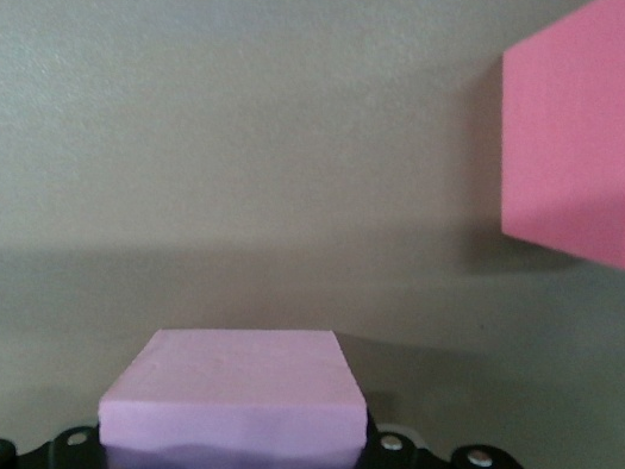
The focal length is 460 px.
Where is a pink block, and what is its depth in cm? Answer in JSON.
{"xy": [575, 77], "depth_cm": 10.6}
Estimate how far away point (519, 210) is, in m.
0.138
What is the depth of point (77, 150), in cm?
15.3
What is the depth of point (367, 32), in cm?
14.4
